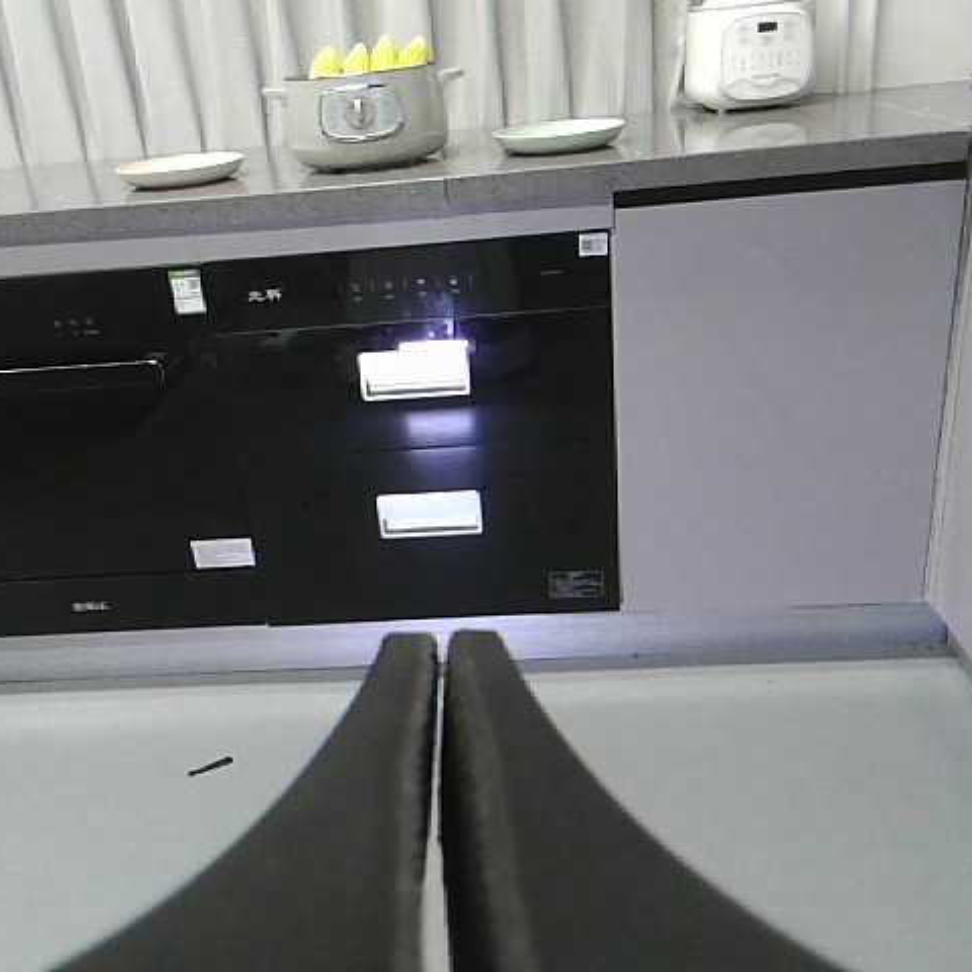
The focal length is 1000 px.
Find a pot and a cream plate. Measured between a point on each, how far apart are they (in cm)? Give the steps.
Pot: pixel (369, 120), depth ≈ 141.8 cm
Cream plate: pixel (203, 167), depth ≈ 148.3 cm
Difference in the image plane ≈ 25.3 cm
Depth difference = 148.3 − 141.8 = 6.5 cm
Total distance = √(difference in the image plane² + depth difference²) = √(25.3² + 6.5²) = 26.1 cm
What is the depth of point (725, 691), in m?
1.578
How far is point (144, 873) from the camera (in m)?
1.335
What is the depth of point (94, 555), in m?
1.643
